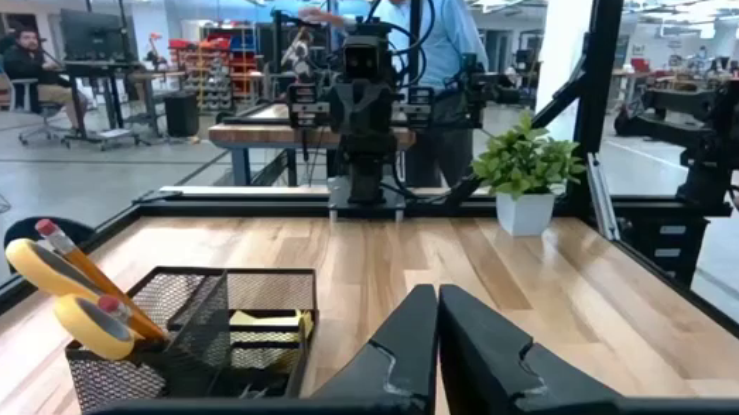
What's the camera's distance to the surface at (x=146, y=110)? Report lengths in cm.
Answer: 521.8
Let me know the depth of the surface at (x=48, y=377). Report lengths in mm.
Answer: 381
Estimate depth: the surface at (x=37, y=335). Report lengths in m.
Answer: 0.438
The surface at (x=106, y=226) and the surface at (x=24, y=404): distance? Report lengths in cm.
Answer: 35.9
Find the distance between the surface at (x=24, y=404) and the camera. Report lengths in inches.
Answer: 13.9
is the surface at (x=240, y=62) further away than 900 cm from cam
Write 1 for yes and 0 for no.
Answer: 0
